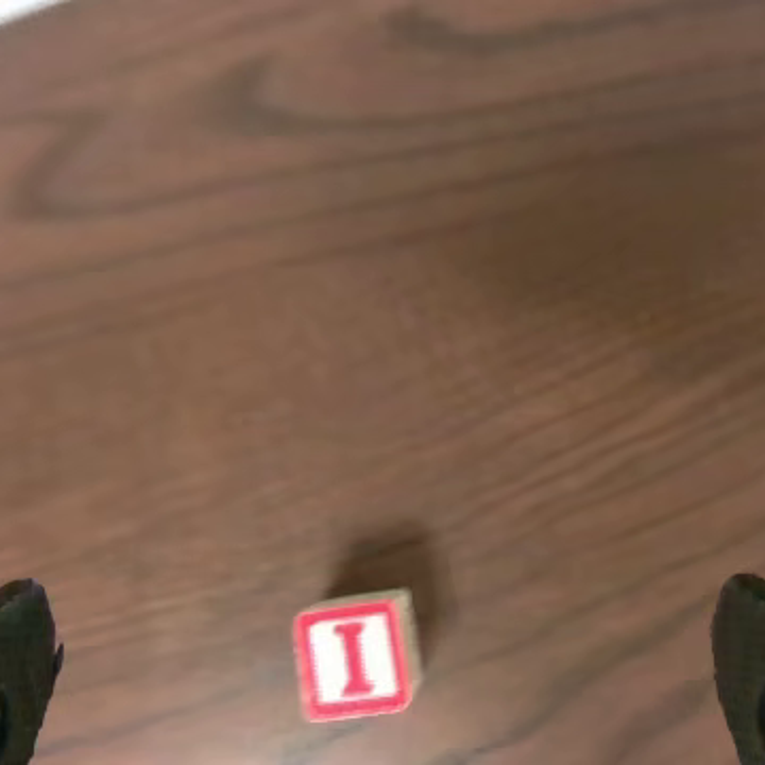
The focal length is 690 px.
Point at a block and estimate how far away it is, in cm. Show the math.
Pixel: (358, 651)
Edge pixels: (298, 663), (416, 649)
Size in the image = √((416 − 298)² + (663 − 649)²) = 119 px
Actual size ≈ 3.4 cm
Depth = focal length × actual size ÷ size in the image = 690 × 3.4 ÷ 119 = 19.7 cm
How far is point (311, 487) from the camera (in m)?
0.236
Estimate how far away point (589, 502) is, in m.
0.218
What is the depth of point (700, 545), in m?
0.210
